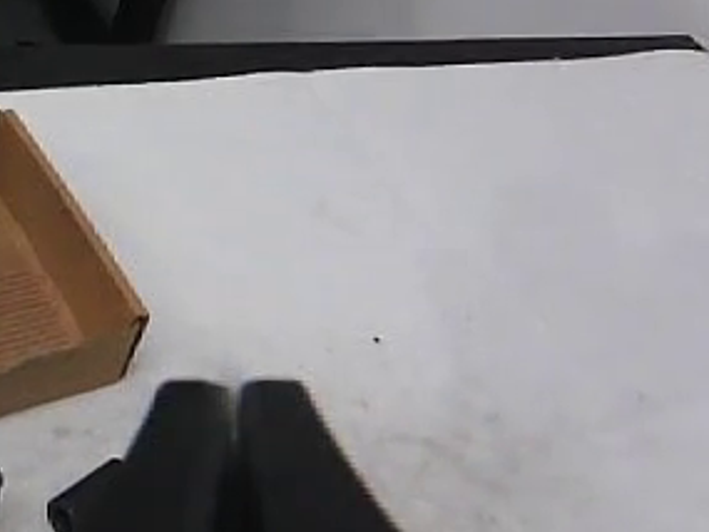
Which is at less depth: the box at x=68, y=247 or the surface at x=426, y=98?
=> the box at x=68, y=247
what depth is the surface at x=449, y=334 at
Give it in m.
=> approx. 0.649 m
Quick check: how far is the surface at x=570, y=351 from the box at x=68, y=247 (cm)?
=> approx. 27.4 cm
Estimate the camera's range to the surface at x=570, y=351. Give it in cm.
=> approx. 67.3 cm
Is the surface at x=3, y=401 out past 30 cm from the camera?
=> yep
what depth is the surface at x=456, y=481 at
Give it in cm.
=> approx. 57.6 cm
